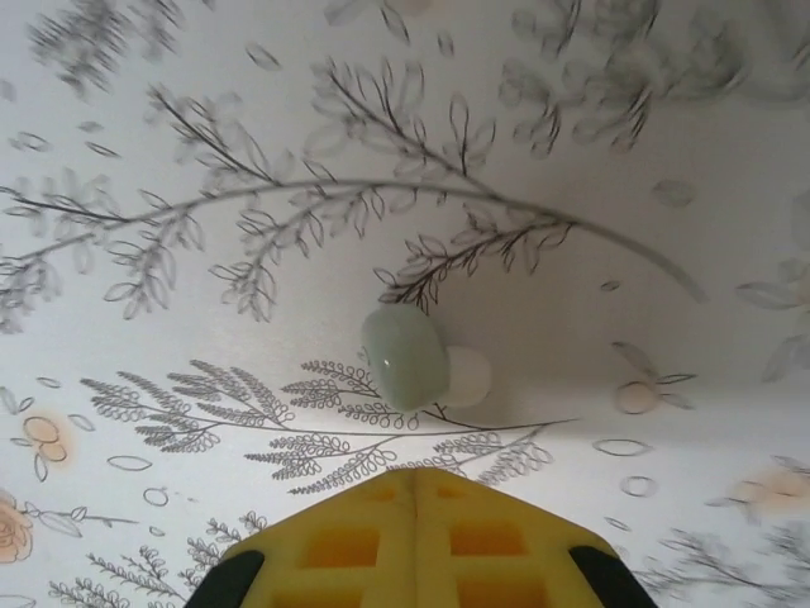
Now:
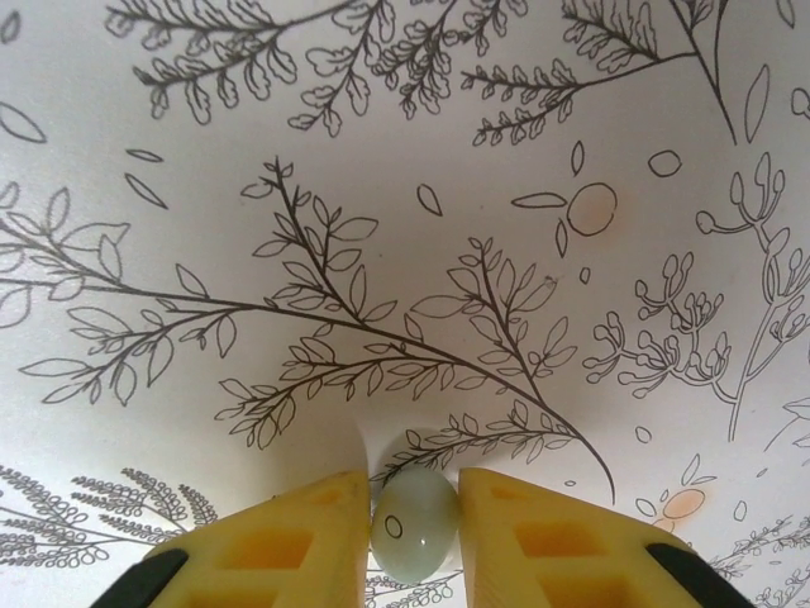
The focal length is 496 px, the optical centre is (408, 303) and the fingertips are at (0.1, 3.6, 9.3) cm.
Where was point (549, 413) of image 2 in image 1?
[516, 206]
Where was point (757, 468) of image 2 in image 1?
out of view
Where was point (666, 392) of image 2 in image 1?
[663, 126]
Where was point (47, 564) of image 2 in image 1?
[187, 449]
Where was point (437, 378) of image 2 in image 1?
[368, 208]
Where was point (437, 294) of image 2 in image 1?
[316, 129]
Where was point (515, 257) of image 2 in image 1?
[363, 63]
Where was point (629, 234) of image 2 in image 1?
out of view
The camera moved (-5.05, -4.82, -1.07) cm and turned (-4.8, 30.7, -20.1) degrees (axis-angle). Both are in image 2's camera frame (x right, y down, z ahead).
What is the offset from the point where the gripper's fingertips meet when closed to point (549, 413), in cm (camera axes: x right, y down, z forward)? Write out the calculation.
In image 1: (516, 206)
Lens distortion: small
Corrected for the turn = (516, 206) rotated by (4.8, -30.7, 20.1) degrees = (284, 157)
Shift in x = 284 - 549 = -265 px
Pixels from centre = 284 - 408 = -124 px
Depth = (focal length * move right - pixels from centre * move ahead) / shift = (496 * (-5.05) - (-124) * (-1.07)) / (-265) = (-2504.8 - 132.68) / (-265) = -2637.48 / (-265) = 10.0 cm
Right of the camera = (x - centre x) * depth / focal length = (549 - 408) * 10.0 / 496 = 2.8 cm
Down from the camera = (y - centre y) * depth / focal length = (413 - 303) * 10.0 / 496 = 2.2 cm
From the fingertips = (right, down, depth) - fingertips = (2.8, 2.2, 10.0) - (0.1, 3.6, 9.3) = (2.7, -1.4, 0.7) cm
If I closed now, would that point be between the fingertips? maybe
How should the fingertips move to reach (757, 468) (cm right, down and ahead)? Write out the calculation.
In image 1: out of view, so can't triangulate
Depth ≈ 13.0 cm
Right of the camera ≈ 9.3 cm
Down from the camera ≈ 4.4 cm
From the fingertips = (right, down, depth) - fingertips = (9.3, 4.4, 13.0) - (0.1, 3.6, 9.3) = (9.2, 0.8, 3.7) cm
If I closed now, would that point be between the fingertips? no
